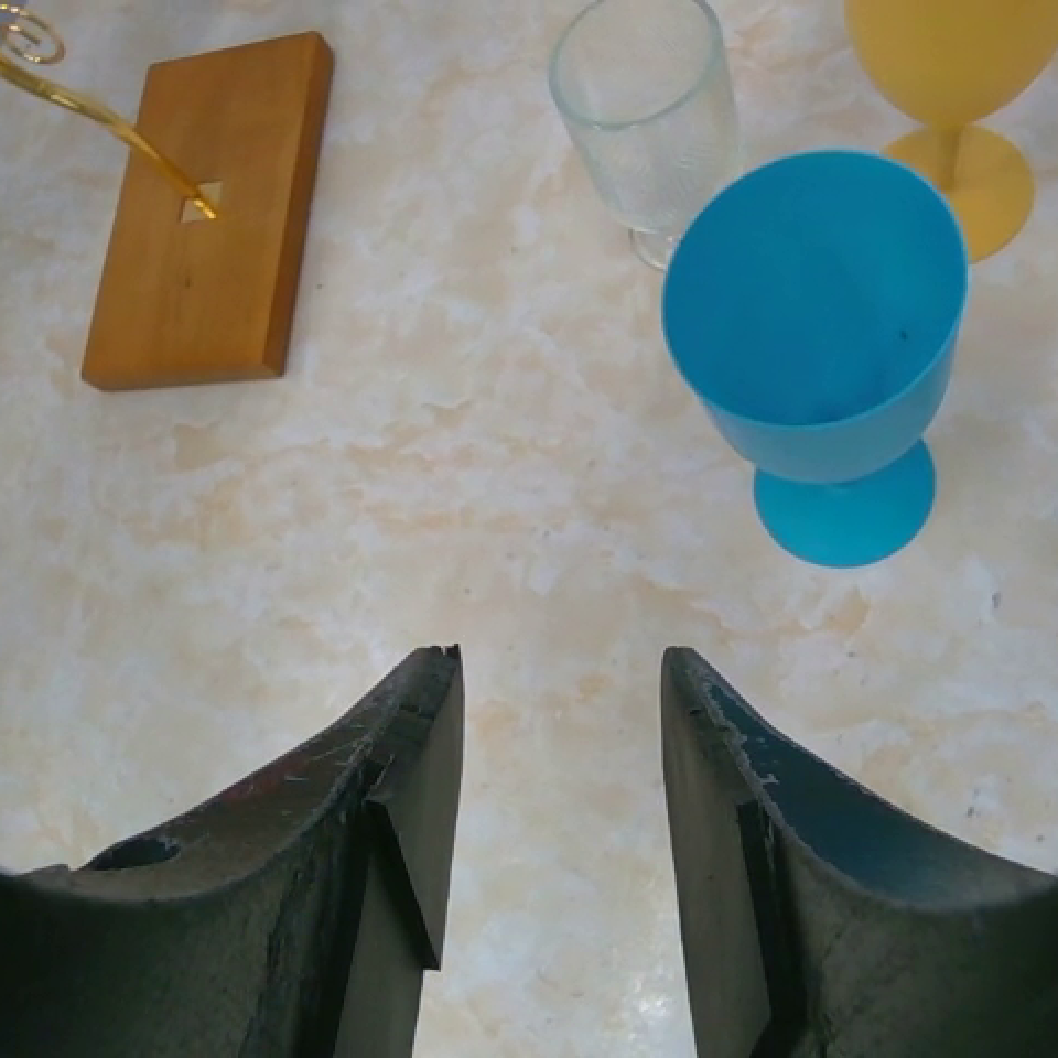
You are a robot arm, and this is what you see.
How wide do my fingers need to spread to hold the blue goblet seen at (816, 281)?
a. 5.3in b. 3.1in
b.
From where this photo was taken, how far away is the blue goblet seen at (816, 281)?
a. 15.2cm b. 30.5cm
b.
